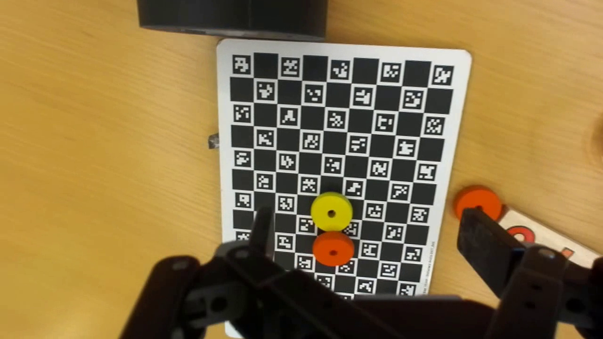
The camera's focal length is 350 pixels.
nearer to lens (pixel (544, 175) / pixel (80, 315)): Pixel (544, 175).
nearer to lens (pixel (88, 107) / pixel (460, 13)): Pixel (460, 13).
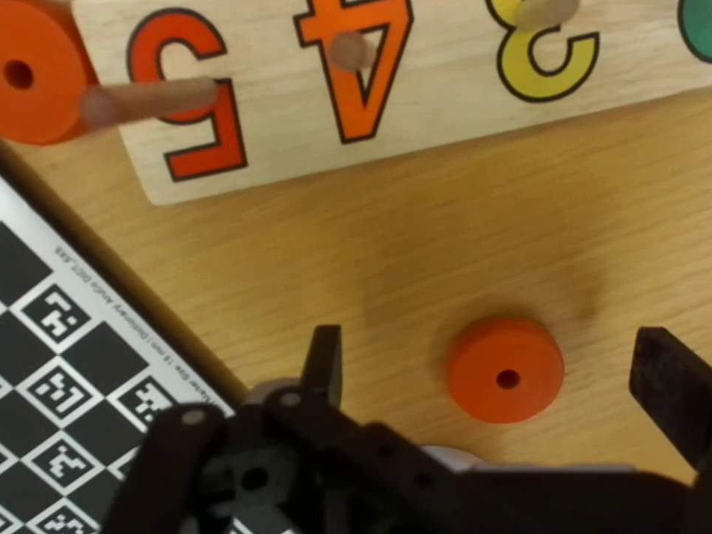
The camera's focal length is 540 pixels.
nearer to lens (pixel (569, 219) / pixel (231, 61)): Pixel (231, 61).
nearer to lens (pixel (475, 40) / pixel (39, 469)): Pixel (475, 40).
